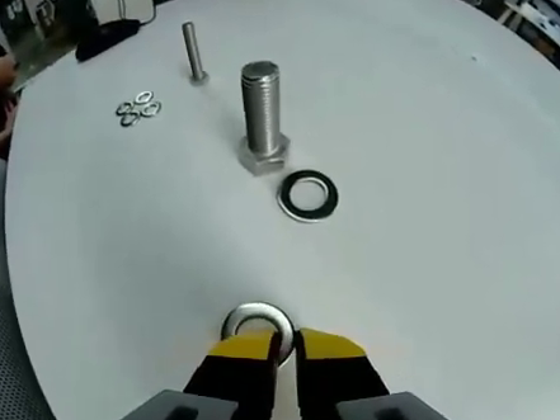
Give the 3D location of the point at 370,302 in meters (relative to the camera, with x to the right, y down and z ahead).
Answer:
(0.047, 0.048, 0.129)

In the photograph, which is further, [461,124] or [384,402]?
[461,124]

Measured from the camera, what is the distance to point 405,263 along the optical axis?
0.454 feet

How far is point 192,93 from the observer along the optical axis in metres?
0.211

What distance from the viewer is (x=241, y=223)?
5.94 inches

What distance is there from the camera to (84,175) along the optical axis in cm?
17.0

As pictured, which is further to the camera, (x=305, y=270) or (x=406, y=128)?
(x=406, y=128)

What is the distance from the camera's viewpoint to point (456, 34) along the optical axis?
32.3cm

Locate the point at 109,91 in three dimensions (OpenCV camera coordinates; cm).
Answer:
(-18.2, -12.7, 22.4)

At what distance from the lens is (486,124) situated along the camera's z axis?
7.90 inches

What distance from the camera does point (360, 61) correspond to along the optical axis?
0.237 m

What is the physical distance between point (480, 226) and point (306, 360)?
152mm

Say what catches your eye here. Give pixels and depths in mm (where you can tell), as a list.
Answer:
- big stud [260, 112]: 132 mm
- thinner bolt [191, 51]: 188 mm
- white table [462, 163]: 175 mm
- washer [259, 325]

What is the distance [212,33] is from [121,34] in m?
0.161

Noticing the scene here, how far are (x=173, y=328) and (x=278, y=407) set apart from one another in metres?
0.067

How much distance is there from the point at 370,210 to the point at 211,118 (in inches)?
5.25

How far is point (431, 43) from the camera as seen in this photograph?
0.282 meters
